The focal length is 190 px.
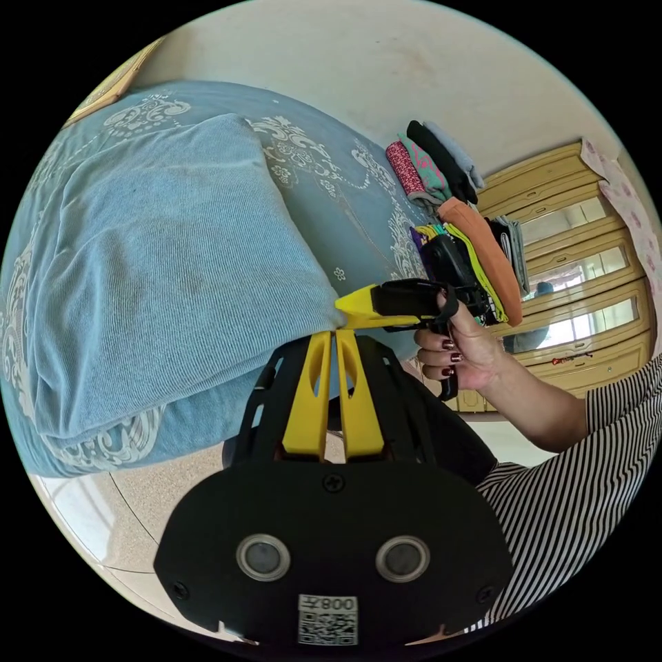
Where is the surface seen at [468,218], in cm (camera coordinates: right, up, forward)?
(44.8, 38.4, 46.9)

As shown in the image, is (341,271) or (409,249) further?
(409,249)

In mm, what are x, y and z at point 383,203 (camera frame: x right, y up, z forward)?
(164, 424, 528)

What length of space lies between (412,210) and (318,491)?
0.95 metres

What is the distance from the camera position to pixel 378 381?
0.279 ft

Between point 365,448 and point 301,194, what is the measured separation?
412mm

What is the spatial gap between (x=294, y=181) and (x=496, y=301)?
658mm

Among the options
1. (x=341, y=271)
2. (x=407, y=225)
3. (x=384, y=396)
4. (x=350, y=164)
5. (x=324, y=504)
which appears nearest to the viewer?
(x=324, y=504)

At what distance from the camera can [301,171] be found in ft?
1.09

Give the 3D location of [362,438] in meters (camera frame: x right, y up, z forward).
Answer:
(0.011, -0.038, 0.064)

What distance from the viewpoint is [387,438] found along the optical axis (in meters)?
0.06

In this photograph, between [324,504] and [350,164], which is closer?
[324,504]

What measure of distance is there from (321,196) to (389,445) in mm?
448

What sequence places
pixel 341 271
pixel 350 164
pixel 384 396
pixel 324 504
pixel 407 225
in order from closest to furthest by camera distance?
pixel 324 504 < pixel 384 396 < pixel 341 271 < pixel 350 164 < pixel 407 225

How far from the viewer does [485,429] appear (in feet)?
4.41

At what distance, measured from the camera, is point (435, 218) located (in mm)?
842

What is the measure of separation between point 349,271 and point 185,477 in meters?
0.92

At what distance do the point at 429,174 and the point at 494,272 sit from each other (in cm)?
55.1

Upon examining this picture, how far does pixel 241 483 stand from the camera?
0.146 feet

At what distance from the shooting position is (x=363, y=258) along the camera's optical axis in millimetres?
384

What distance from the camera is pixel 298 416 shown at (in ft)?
0.23

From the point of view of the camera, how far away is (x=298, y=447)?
6.1 cm

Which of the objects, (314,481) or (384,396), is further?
(384,396)
